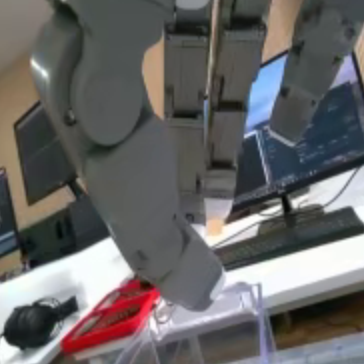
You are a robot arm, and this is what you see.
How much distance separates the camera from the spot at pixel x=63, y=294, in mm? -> About 898 mm
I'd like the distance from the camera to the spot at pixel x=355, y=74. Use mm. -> About 780 mm
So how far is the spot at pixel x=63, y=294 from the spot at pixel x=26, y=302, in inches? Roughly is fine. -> About 7 in
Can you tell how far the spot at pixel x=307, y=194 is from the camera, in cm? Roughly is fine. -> About 107 cm
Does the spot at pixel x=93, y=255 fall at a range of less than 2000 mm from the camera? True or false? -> True
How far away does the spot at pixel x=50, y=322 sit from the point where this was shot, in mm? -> About 730 mm
